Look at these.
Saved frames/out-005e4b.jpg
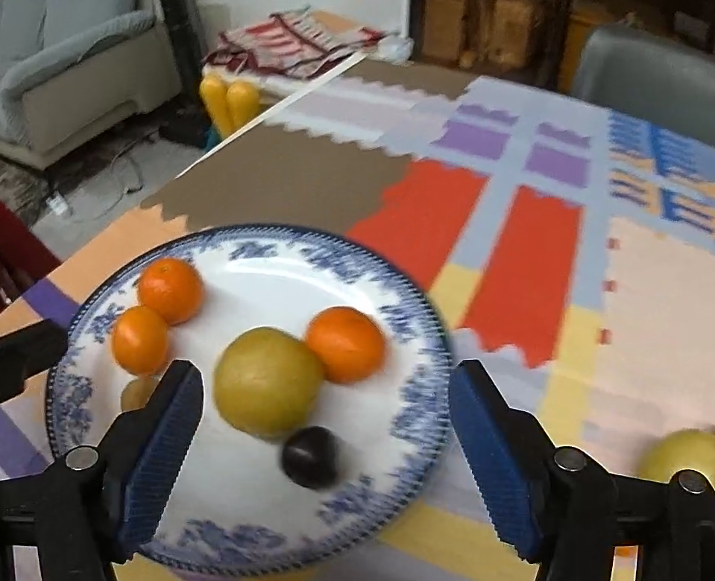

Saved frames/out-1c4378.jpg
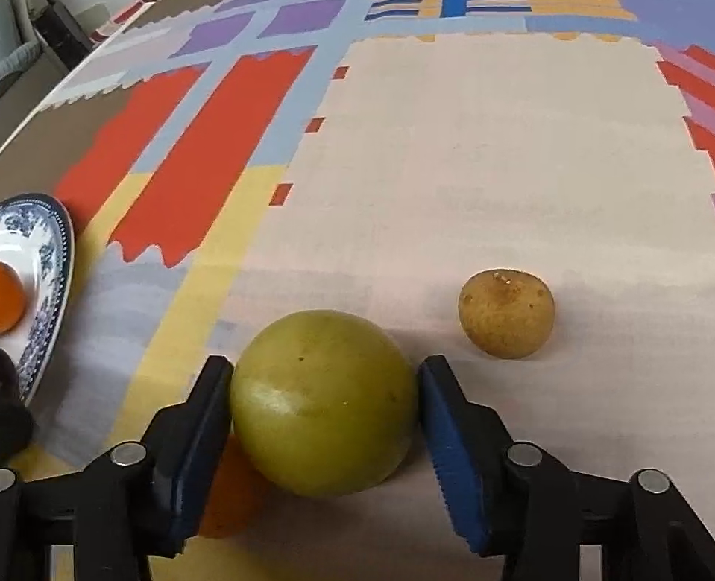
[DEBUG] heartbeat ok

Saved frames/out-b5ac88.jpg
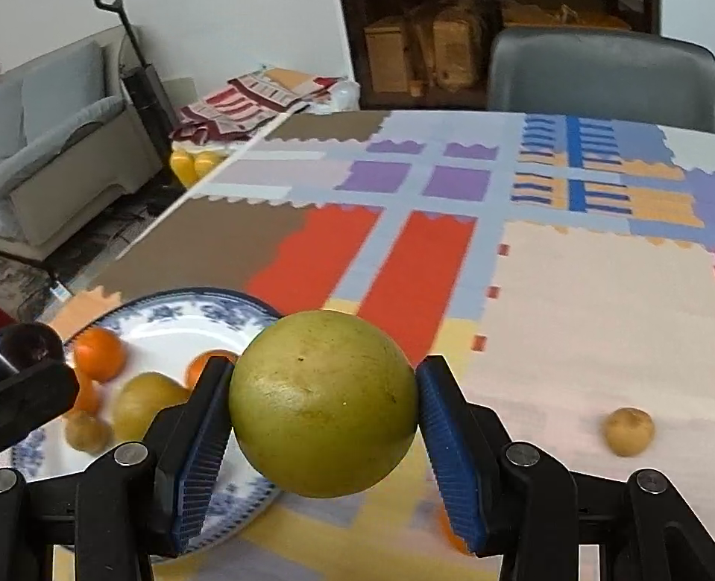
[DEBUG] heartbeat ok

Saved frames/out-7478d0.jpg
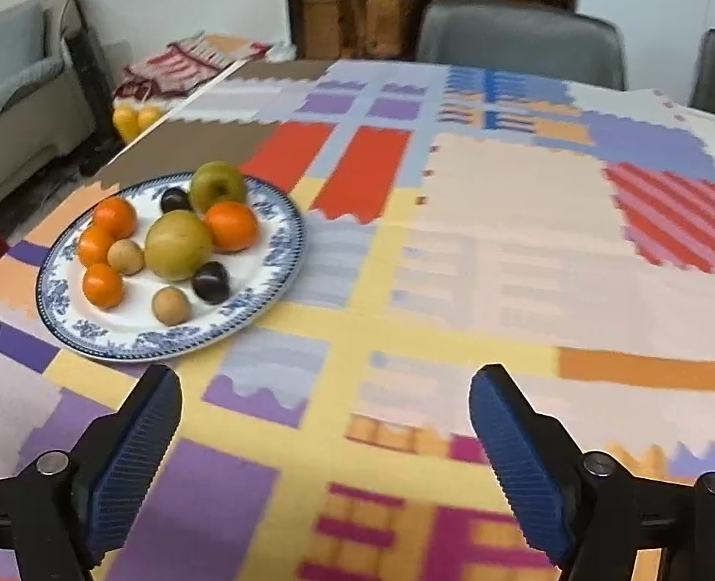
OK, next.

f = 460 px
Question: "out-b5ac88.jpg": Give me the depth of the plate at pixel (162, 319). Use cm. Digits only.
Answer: 33.0

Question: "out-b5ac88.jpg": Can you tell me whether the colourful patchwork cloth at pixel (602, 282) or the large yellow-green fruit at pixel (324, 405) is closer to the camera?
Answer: large yellow-green fruit

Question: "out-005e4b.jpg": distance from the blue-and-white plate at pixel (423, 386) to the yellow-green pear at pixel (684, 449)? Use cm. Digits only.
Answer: 13.5

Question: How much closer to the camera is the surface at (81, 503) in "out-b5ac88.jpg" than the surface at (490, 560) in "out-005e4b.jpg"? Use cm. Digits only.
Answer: 11.1

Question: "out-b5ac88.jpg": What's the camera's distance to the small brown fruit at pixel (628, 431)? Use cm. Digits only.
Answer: 19.5

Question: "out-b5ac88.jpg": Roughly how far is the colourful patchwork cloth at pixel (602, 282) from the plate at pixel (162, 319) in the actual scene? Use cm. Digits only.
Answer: 33.0

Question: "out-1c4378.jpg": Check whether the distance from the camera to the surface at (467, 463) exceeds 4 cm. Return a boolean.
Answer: true

